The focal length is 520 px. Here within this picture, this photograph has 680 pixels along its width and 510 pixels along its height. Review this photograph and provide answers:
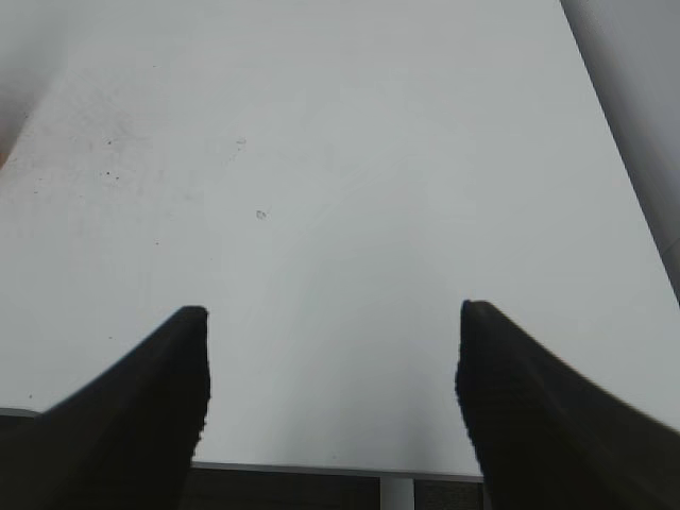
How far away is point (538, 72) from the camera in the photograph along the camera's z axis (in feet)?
1.78

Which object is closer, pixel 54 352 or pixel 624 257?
pixel 54 352

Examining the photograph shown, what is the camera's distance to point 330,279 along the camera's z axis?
0.39m

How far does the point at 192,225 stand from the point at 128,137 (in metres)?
0.12

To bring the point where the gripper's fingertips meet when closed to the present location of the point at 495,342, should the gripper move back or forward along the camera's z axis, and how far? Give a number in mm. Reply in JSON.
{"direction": "back", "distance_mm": 24}

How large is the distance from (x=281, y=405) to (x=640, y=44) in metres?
0.49

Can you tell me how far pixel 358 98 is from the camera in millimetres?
504

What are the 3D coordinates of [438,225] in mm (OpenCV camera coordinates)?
(77, -8, 421)

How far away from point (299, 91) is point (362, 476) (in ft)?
1.13

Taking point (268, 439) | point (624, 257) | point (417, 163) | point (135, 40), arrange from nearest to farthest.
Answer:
point (268, 439) < point (624, 257) < point (417, 163) < point (135, 40)

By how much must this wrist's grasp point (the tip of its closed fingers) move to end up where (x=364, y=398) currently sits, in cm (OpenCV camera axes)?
(1.6, 8.0, 21.6)

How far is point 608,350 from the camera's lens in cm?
36.7

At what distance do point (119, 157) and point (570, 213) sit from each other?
380mm

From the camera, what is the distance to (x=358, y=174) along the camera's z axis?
1.469ft

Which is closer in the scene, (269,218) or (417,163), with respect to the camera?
(269,218)

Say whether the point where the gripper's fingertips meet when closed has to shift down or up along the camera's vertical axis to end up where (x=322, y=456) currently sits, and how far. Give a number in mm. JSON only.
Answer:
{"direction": "down", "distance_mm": 108}

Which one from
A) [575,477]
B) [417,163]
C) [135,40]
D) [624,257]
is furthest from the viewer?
[135,40]

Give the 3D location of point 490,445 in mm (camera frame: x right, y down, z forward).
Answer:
(29, 41, 102)

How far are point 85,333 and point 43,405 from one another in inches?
1.96

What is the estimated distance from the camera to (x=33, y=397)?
32.6 centimetres

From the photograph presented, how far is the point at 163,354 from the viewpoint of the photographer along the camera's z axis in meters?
0.09

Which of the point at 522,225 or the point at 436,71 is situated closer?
the point at 522,225

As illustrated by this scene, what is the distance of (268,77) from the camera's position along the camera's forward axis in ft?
1.69

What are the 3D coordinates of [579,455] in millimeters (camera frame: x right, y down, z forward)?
(30, 28, 66)

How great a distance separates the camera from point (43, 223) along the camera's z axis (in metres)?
0.40

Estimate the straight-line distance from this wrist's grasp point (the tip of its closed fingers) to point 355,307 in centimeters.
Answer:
25.5

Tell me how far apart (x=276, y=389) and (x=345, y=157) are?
0.21 metres
